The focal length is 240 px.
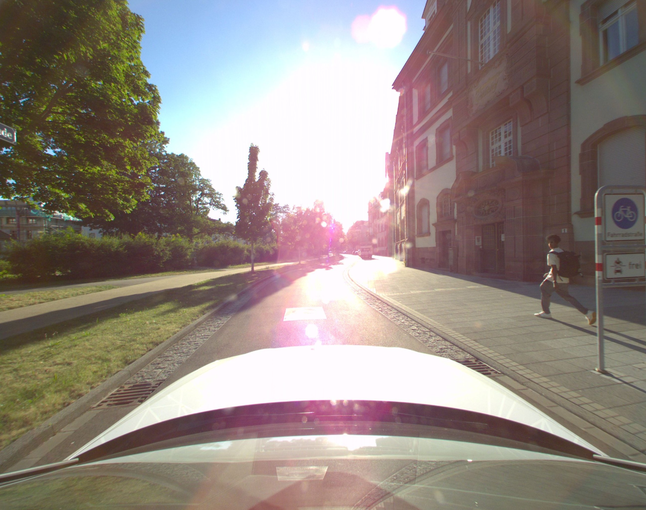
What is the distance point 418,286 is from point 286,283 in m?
5.99

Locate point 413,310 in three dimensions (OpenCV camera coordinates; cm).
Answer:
(216, 142, 607)

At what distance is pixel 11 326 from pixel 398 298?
352 inches

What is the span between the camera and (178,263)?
18329 millimetres

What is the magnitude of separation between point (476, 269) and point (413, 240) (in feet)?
23.6

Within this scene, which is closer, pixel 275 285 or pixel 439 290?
pixel 439 290

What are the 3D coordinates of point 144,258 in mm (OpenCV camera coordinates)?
(-11889, 311, 15702)

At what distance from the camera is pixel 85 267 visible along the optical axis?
42.4ft

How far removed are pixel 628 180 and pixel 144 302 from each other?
14.6 m

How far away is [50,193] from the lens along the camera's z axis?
8.90 m

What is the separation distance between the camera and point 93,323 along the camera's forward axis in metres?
4.98

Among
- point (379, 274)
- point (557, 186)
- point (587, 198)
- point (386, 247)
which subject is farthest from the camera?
point (386, 247)

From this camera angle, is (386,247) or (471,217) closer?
(471,217)

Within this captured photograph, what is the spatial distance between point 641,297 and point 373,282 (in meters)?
7.65

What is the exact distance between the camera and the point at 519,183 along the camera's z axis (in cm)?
938

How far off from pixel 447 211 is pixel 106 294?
17.1 meters

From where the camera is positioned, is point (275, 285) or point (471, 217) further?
point (471, 217)

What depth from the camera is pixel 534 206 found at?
921cm

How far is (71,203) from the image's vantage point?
943cm

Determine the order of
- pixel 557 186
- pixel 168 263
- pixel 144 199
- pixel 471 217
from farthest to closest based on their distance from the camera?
pixel 168 263 > pixel 471 217 > pixel 144 199 > pixel 557 186

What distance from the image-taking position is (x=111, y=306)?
6.53 metres

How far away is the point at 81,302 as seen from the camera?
22.9ft

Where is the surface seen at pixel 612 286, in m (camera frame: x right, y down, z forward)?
(8.61, 0.99, 7.30)
